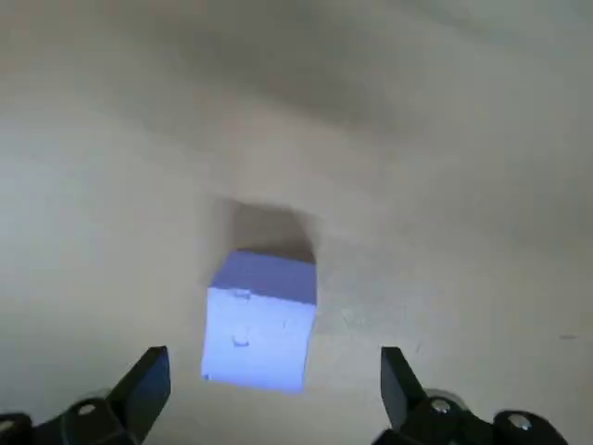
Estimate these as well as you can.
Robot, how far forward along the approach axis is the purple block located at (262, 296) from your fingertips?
around 2.7 centimetres

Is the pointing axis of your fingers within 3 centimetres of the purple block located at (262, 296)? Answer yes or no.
yes

